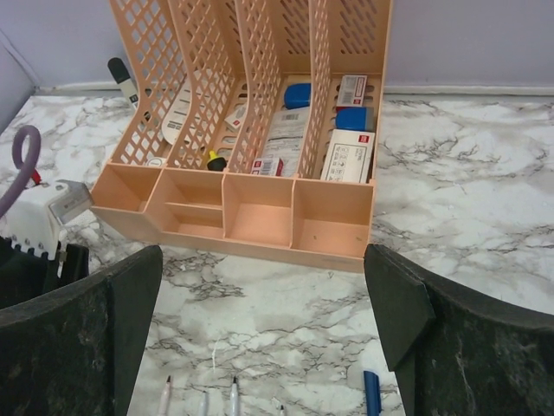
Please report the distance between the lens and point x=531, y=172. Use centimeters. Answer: 41.5 centimeters.
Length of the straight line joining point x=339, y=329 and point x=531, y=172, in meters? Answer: 0.306 meters.
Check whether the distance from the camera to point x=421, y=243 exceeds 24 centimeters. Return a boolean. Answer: True
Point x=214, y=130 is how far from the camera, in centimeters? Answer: 51.7 centimeters.
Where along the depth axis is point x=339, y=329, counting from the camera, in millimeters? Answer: 363 millimeters.
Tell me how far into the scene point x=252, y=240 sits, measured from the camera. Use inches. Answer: 15.9 inches.
